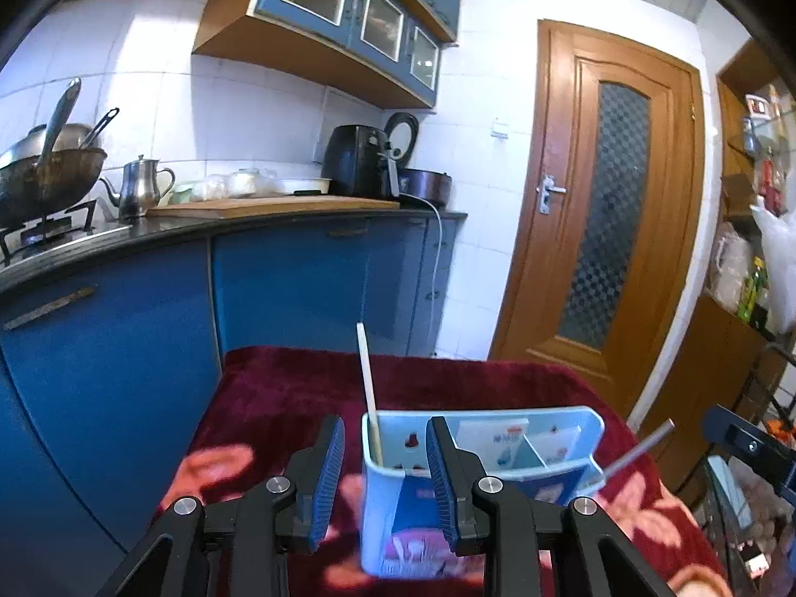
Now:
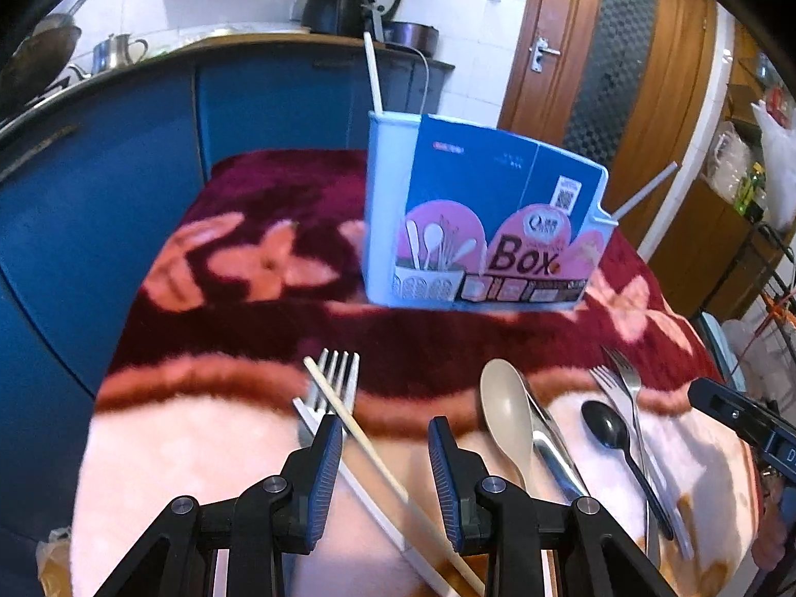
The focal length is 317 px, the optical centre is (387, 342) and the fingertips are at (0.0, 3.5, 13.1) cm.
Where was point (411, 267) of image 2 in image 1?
[397, 560]
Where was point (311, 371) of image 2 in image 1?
out of view
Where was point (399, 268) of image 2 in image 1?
[387, 560]
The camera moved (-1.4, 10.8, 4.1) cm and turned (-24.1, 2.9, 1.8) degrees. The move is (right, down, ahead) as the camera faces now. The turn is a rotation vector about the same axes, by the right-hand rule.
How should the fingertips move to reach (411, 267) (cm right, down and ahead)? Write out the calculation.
Same point in image 1: (397, 560)
Lens distortion: too large to triangulate
Estimated depth ~ 18.5 cm
Right of the camera = (x - centre x) * depth / focal length = (411 - 387) * 18.5 / 317 = 1.4 cm
Down from the camera = (y - centre y) * depth / focal length = (267 - 342) * 18.5 / 317 = -4.4 cm
From the fingertips = (right, down, depth) - fingertips = (1.4, -4.4, 18.5) - (0.0, 3.5, 13.1) = (1.4, -7.9, 5.4) cm
Between the fingers? no
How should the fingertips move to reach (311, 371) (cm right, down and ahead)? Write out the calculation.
Same point in image 1: out of view, so can't triangulate
Estimated depth ~ 15.7 cm
Right of the camera ~ -3.9 cm
Down from the camera ~ 1.5 cm
From the fingertips = (right, down, depth) - fingertips = (-3.9, 1.5, 15.7) - (0.0, 3.5, 13.1) = (-3.9, -2.0, 2.6) cm
Between the fingers? no
